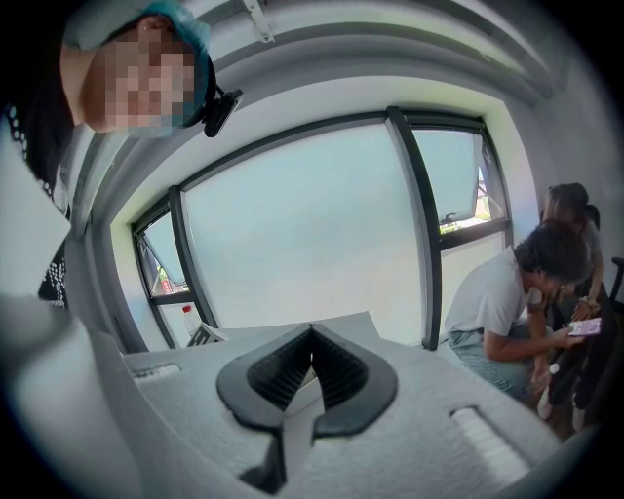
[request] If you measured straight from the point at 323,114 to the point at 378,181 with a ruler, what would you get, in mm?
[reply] Estimated: 525 mm.
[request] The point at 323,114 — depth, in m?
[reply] Estimated at 0.681 m.
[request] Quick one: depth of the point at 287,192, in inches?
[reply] Maybe 34.6 in.
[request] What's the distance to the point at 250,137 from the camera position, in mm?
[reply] Maybe 727 mm.
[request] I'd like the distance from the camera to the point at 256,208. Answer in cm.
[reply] Estimated at 90.8 cm.
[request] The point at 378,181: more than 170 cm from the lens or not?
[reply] no
